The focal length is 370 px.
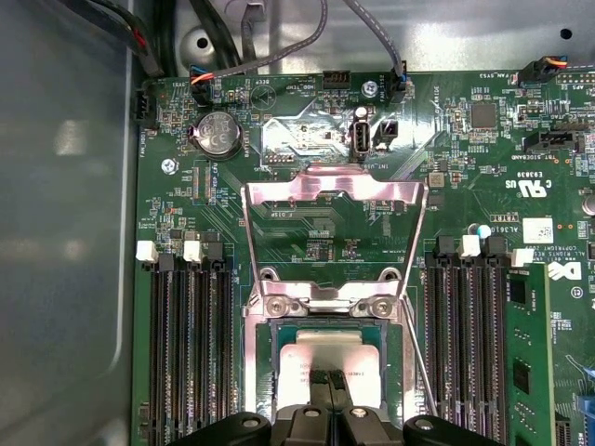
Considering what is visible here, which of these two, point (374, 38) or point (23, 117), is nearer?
point (23, 117)

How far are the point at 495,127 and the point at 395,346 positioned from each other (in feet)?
0.36

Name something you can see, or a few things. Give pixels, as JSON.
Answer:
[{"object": "cpu cover", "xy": [336, 190]}]

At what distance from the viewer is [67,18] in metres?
0.13

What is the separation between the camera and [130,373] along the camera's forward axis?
0.552 ft

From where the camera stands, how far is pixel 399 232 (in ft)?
0.55

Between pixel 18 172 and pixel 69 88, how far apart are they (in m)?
0.04

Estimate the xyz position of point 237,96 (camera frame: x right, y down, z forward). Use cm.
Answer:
(-2.8, -6.3, 17.5)

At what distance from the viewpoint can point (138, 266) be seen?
0.556 feet

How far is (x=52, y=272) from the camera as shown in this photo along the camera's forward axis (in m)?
0.12

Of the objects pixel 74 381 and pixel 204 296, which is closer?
pixel 74 381

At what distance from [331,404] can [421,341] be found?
6.3 centimetres

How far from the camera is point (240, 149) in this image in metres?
0.17

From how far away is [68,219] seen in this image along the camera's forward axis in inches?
5.17

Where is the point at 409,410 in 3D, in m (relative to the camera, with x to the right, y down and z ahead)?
(0.050, 0.080, 0.161)

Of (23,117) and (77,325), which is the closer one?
(23,117)

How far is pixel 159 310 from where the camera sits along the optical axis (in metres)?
0.17

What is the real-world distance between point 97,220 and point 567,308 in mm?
205
